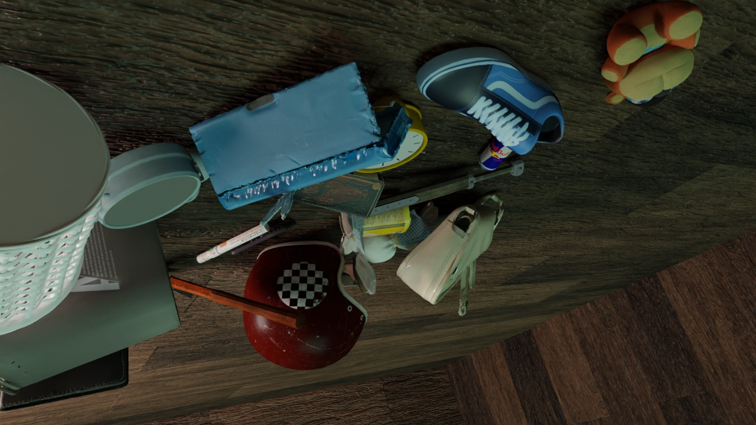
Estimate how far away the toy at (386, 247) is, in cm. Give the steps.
Edge pixels: (338, 217), (438, 217)
Real size ~ 18.1 cm
Size in the image = 438 - 338 = 100 px
Focal length ~ 540 px
Depth = focal length * real size / size in the image = 540 * 18.1 / 100 = 97.7 cm
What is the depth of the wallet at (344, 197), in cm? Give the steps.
Edge pixels: (296, 190), (375, 206)
Real size ~ 11.4 cm
Size in the image = sqrt((375 - 296)**2 + (206 - 190)**2) = 81 px
Depth = focal length * real size / size in the image = 540 * 11.4 / 81 = 76.0 cm
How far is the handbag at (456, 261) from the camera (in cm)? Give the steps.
Edge pixels: (501, 199), (458, 314)
Real size ~ 21.6 cm
Size in the image = sqrt((501 - 458)**2 + (314 - 199)**2) = 123 px
Depth = focal length * real size / size in the image = 540 * 21.6 / 123 = 94.8 cm
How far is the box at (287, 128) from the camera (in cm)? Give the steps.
Edge pixels: (210, 180), (401, 107)
Real size ~ 22.5 cm
Size in the image = sqrt((401 - 210)**2 + (180 - 107)**2) = 204 px
Depth = focal length * real size / size in the image = 540 * 22.5 / 204 = 59.6 cm
